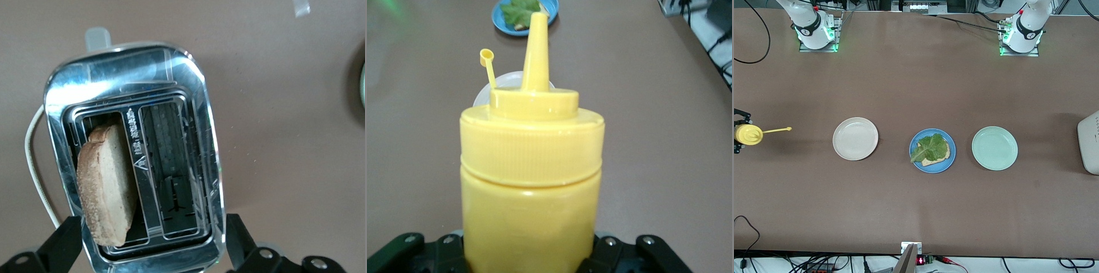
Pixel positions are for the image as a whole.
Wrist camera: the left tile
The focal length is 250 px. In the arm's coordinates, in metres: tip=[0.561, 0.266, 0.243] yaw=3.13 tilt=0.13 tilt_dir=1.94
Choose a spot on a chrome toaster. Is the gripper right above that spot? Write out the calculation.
Chrome toaster: at (184, 88)
Spot straight below the gripper: (156, 176)
Gap right in the image ≈ 0.028 m
Gap up in the image ≈ 0.084 m
Image right, in the arm's axes = (cos(yaw), sin(yaw)) = (cos(3.13), sin(3.13)) = (-1.000, 0.012)
Image up, in the arm's axes = (-sin(yaw), cos(yaw)) = (-0.012, -1.000)
Move = gap right × image right + gap up × image up = 0.028 × (-1.000, 0.012) + 0.084 × (-0.012, -1.000) = (-0.029, -0.084) m
New position = tip + move = (0.561, 0.266) + (-0.029, -0.084) = (0.532, 0.182) m
Distance to move = √((-0.029)² + (-0.084)²) = 0.089 m
Lined up (within 0.02 m)? 0.089 ≥ 0.02, so no
